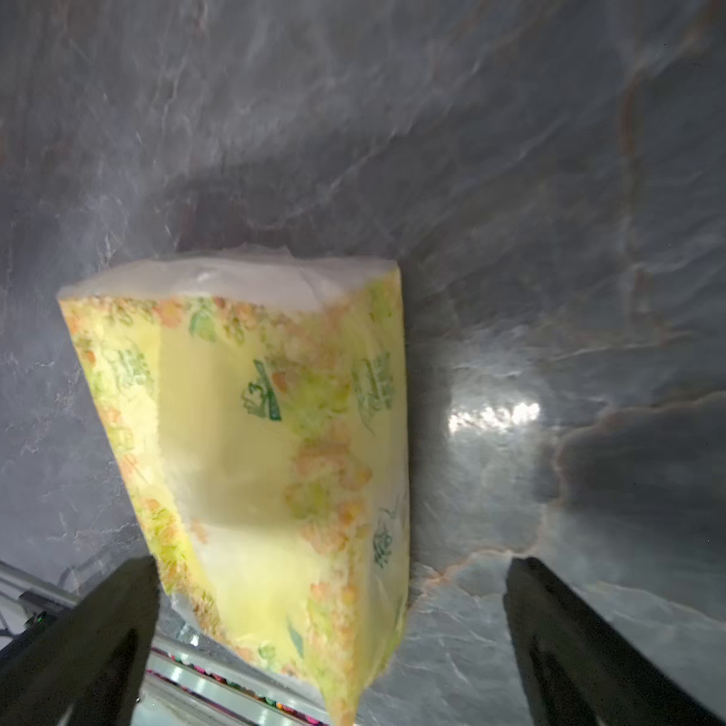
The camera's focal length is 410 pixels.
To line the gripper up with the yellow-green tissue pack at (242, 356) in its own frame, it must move 4.8 cm up.
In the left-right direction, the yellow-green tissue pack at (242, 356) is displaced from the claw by 2.3 cm to the left.
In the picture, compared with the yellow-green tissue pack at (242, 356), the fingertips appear lower.
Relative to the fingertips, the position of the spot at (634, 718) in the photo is lower.
